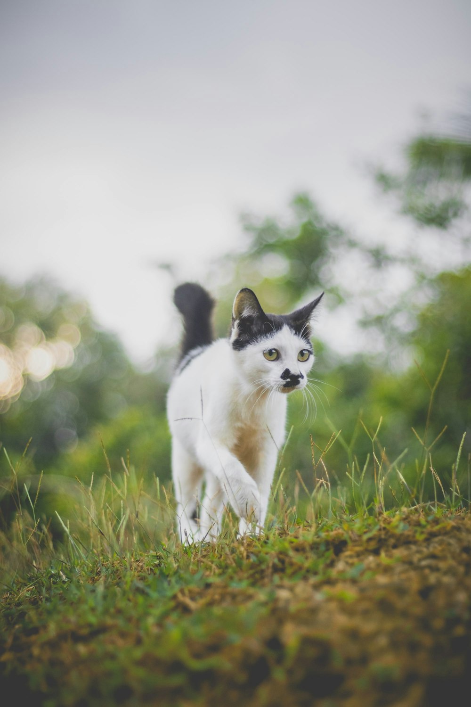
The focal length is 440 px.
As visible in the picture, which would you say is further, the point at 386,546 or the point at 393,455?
the point at 393,455

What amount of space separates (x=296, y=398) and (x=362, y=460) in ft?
6.61

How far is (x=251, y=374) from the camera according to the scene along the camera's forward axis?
304 centimetres

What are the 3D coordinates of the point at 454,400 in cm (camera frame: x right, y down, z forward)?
(395, 85, 793)

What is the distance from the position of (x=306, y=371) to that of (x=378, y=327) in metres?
13.2

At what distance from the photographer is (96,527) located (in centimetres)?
274

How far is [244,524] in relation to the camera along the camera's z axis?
2748mm

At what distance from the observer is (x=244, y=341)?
121 inches

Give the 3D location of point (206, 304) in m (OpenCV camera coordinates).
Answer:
(-0.29, -0.48, 4.33)

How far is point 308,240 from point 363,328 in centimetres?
524

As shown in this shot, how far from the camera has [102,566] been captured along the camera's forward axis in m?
2.44

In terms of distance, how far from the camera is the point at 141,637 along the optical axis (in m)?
1.52

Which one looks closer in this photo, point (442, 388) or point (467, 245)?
point (442, 388)

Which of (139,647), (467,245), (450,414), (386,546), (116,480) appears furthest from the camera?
(467,245)

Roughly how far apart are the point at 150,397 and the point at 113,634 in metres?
23.6

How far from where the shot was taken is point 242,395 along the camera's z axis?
305cm

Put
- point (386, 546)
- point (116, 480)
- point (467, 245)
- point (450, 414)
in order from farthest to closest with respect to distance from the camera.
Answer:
point (467, 245) → point (450, 414) → point (116, 480) → point (386, 546)

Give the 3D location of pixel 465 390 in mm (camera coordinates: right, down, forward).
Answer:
(4115, 671, 7879)

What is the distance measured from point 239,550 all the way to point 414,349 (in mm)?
8795

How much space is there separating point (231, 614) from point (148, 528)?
1.90 m

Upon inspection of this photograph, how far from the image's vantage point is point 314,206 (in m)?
19.7

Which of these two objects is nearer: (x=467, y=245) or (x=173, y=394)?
(x=173, y=394)

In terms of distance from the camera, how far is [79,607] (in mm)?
1859
